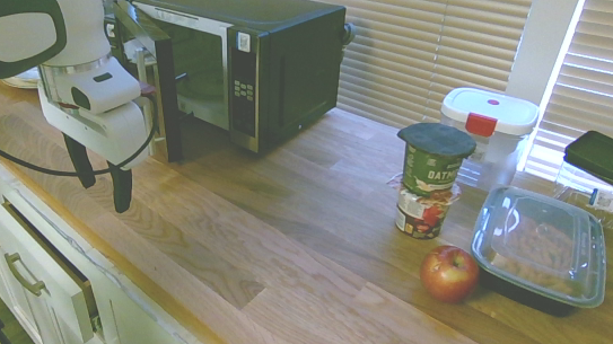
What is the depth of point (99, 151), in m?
0.56
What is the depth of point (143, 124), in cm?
53.2
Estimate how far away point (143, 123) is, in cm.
53.2
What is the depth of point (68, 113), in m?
0.58
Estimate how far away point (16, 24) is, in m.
0.42
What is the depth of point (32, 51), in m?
0.44
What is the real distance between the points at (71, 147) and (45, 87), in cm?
12.8
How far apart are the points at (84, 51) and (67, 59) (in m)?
0.02
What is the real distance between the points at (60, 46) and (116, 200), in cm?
22.4
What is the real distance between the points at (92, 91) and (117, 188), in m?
0.15
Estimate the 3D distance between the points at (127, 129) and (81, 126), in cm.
8.7
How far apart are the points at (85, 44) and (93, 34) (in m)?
0.01
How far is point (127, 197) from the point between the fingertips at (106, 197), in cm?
5.6
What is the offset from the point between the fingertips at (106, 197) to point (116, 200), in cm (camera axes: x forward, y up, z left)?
-4.9, 0.3, -3.0
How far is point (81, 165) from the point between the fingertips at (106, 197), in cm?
5.9
